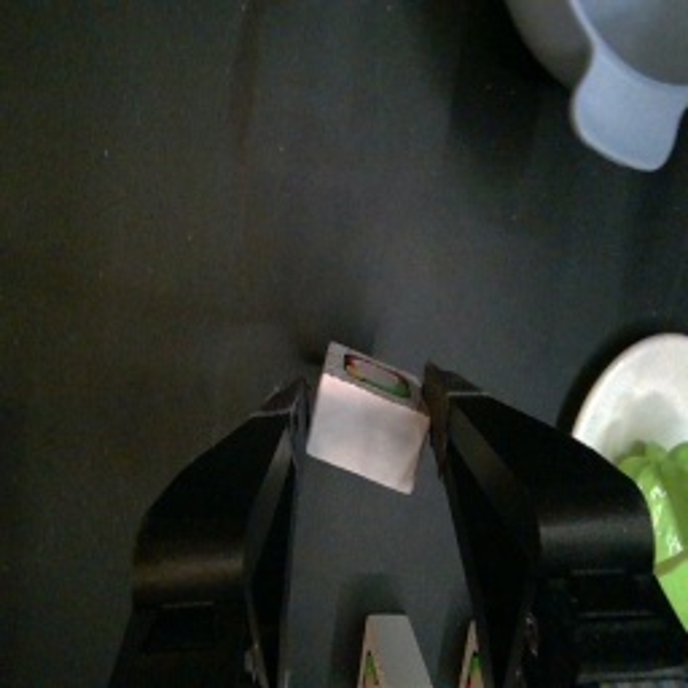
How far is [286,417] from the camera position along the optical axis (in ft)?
0.361

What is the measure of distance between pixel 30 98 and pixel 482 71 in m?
0.186

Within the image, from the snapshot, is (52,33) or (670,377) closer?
(52,33)

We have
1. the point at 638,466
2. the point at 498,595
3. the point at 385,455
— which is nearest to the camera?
the point at 498,595

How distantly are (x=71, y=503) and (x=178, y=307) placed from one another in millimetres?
76

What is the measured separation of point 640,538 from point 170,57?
0.611 ft

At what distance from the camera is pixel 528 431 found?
9.5cm

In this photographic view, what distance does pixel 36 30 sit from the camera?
0.154m

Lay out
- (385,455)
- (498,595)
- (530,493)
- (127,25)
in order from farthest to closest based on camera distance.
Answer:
(127,25) > (385,455) > (498,595) > (530,493)

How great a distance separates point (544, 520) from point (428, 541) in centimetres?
15.1

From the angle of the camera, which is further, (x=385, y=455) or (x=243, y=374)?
(x=243, y=374)

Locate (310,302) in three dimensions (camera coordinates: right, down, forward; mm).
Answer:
(-16, -13, 186)

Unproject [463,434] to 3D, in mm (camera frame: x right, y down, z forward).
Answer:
(29, 17, 106)

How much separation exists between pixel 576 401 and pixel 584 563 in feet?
0.569

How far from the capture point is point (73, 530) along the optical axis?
175mm

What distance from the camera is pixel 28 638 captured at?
17.5 centimetres

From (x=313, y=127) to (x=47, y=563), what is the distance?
0.578 feet

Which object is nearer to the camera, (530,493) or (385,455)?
(530,493)

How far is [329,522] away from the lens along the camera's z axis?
200mm

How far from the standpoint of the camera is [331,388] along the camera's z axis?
12.5 centimetres

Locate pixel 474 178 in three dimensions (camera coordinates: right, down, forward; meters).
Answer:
(0.060, -0.058, 0.198)

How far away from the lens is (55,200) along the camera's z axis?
0.526ft

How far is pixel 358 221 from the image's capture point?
0.188 m
